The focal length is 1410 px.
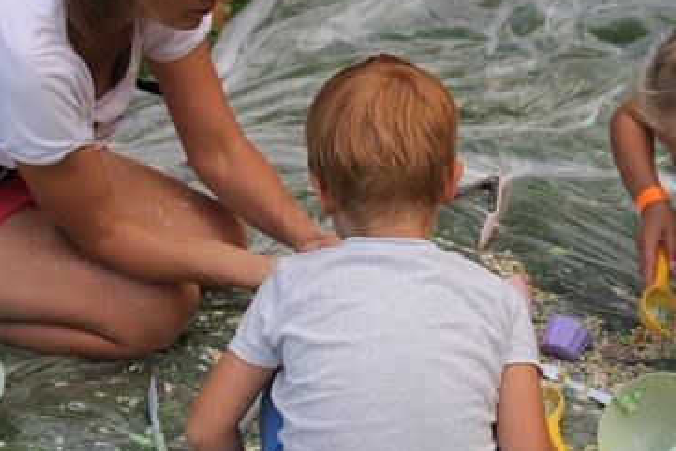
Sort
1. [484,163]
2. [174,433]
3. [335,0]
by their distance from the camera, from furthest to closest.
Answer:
[335,0], [484,163], [174,433]

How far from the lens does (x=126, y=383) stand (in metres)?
2.52

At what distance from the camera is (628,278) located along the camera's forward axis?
272cm

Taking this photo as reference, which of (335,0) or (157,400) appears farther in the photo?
(335,0)

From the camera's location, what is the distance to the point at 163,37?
2.52 meters

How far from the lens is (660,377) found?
231 centimetres

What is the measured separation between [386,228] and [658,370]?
856 mm

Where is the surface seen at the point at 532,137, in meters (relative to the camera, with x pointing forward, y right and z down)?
(3.14, 0.44, -0.20)

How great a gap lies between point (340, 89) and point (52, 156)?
0.66 metres

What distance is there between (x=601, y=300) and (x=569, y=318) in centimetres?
14

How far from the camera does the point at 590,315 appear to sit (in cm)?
265

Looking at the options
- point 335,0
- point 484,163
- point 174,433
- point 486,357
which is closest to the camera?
point 486,357

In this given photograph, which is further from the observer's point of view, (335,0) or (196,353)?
(335,0)

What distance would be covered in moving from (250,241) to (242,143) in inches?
11.2

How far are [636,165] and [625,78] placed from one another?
2.23 feet

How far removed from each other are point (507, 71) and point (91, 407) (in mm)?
1409

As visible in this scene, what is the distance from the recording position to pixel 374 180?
1773 millimetres

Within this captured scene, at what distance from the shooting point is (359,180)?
70.1 inches

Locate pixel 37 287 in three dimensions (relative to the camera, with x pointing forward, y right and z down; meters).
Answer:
(2.54, -0.53, 0.11)

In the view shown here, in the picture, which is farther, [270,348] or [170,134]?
[170,134]

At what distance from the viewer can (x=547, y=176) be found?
3008 millimetres

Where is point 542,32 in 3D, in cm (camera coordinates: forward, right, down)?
(345, 50, -48)

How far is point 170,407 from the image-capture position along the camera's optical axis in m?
2.45
